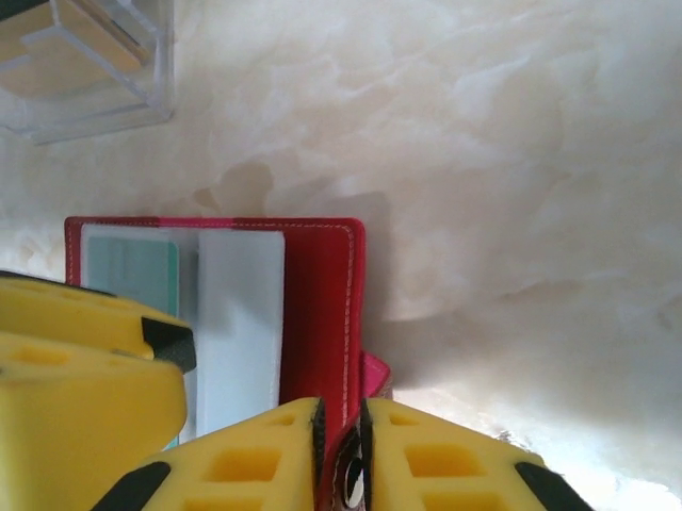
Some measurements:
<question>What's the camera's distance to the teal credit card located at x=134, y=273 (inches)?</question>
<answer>The z-distance from the camera to the teal credit card located at x=134, y=273 is 6.8 inches.</answer>
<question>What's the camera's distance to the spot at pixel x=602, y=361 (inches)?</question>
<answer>The z-distance from the camera to the spot at pixel x=602, y=361 is 4.4 inches.</answer>
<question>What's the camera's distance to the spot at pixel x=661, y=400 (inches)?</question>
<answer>The z-distance from the camera to the spot at pixel x=661, y=400 is 4.2 inches.</answer>
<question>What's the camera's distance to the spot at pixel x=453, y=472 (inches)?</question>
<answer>The z-distance from the camera to the spot at pixel x=453, y=472 is 2.8 inches.</answer>
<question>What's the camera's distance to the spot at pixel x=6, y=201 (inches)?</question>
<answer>The z-distance from the camera to the spot at pixel x=6, y=201 is 9.3 inches.</answer>
